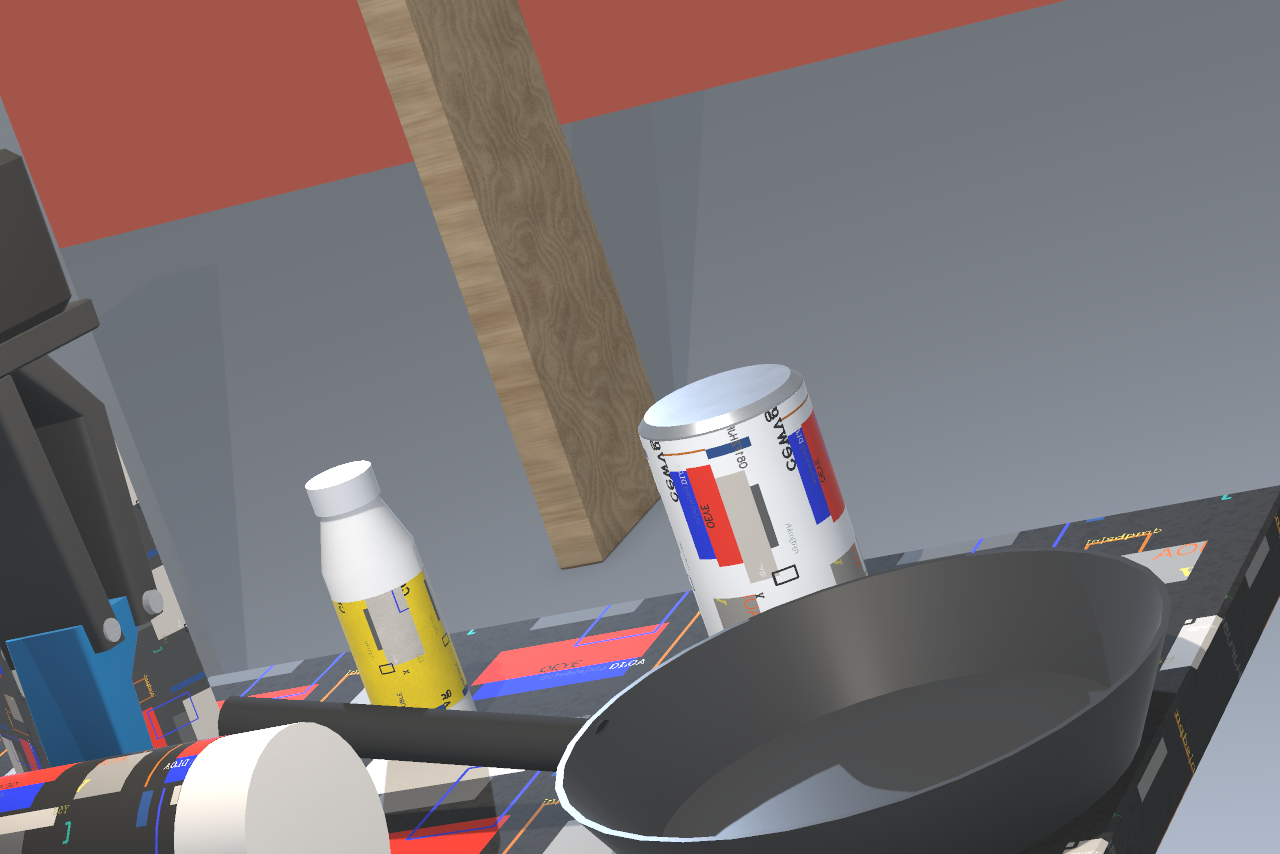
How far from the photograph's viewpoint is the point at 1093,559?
1398 millimetres

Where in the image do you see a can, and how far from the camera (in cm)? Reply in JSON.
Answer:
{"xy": [749, 492], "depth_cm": 151.4}

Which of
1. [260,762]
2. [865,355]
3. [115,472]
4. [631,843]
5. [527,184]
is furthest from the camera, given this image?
[865,355]

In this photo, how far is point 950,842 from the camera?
1.254 m

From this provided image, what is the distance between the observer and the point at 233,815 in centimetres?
60.9

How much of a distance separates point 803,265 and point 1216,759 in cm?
203.4

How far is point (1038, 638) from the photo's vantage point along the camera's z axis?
4.654 ft

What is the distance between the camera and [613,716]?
4.639ft

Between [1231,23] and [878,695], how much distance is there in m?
4.086

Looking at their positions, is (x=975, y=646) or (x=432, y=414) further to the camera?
(x=432, y=414)

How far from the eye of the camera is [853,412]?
4135 millimetres

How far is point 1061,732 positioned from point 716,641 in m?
0.234

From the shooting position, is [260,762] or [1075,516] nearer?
[260,762]

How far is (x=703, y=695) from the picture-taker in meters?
1.440

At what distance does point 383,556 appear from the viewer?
5.084 ft

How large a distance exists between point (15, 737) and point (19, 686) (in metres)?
0.047

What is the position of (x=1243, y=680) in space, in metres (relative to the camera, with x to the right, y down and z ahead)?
(0.507, 0.213, 3.030)

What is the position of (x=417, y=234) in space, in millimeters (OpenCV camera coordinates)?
(-363, -314, 5887)
